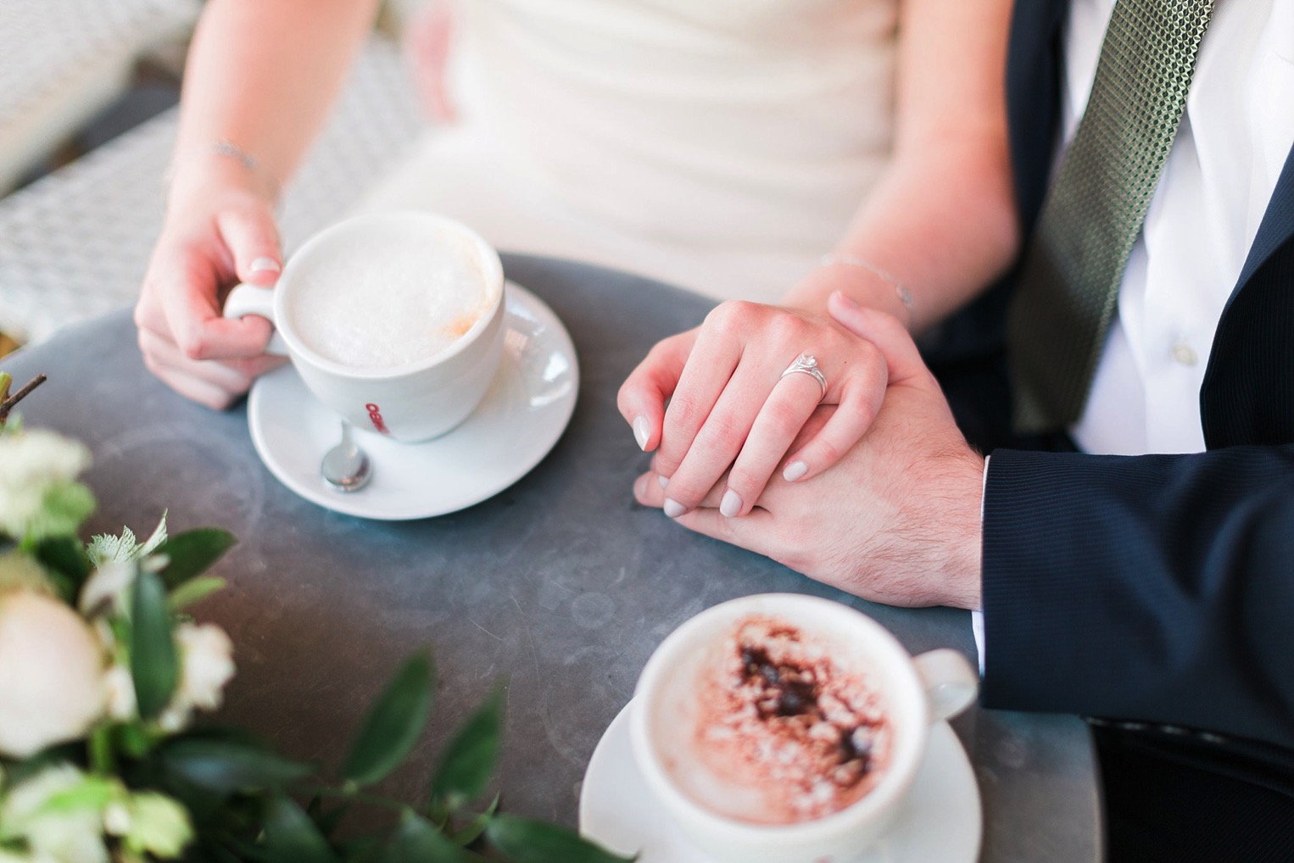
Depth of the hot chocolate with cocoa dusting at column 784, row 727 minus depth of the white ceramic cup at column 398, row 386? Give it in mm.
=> -99
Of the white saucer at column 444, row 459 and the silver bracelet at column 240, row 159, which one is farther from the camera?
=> silver bracelet
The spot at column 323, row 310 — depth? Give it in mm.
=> 557
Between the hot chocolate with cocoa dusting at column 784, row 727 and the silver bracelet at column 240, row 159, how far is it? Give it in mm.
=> 470
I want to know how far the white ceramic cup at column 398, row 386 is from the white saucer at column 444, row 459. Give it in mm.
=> 63
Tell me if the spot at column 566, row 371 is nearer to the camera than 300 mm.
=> no
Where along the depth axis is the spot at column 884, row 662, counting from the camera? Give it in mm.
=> 434
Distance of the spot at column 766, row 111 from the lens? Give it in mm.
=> 800
